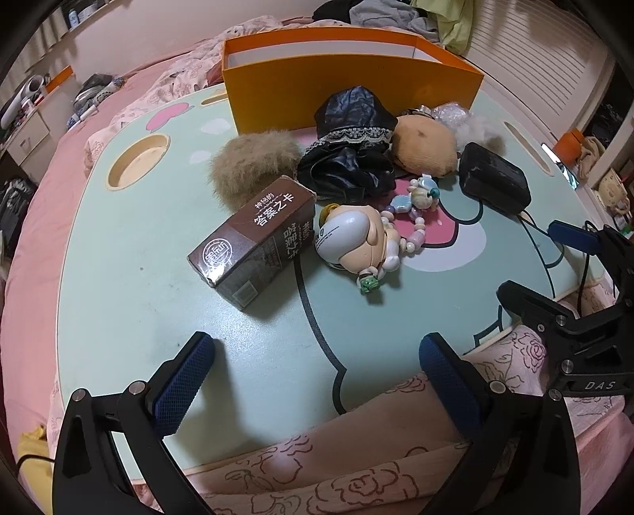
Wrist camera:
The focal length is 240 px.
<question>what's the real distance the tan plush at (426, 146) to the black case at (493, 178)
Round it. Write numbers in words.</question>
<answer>Five centimetres.</answer>
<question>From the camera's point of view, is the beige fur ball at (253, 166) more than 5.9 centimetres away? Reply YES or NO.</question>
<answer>YES.</answer>
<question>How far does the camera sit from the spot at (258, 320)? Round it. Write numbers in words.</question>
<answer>Eleven centimetres.</answer>
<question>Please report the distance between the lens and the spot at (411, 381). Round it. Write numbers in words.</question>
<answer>Nine centimetres.</answer>
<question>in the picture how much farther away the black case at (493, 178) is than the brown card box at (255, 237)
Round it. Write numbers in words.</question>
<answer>Four centimetres.</answer>
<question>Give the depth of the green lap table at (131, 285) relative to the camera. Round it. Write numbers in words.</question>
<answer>Twelve centimetres.</answer>
